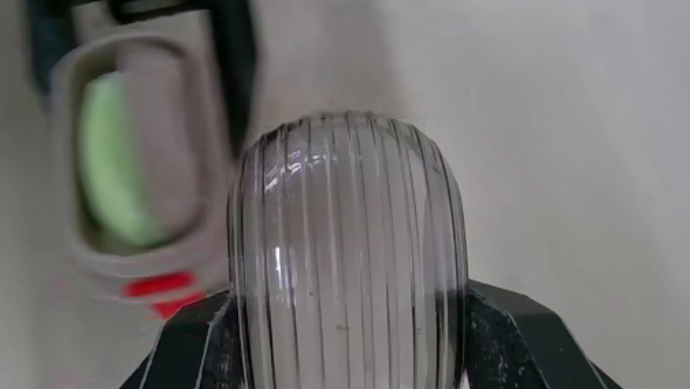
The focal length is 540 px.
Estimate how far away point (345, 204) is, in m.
0.09
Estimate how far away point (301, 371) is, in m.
0.09
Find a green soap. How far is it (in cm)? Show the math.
Pixel: (112, 184)
Edge pixels: (89, 84), (132, 244)
Apparent size = sqrt((132 - 89)^2 + (244 - 84)^2) = 166 px
True size: about 4.7 cm
Depth = focal length * true size / apparent size = 540 * 4.7 / 166 = 15.3 cm
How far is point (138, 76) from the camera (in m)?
0.14
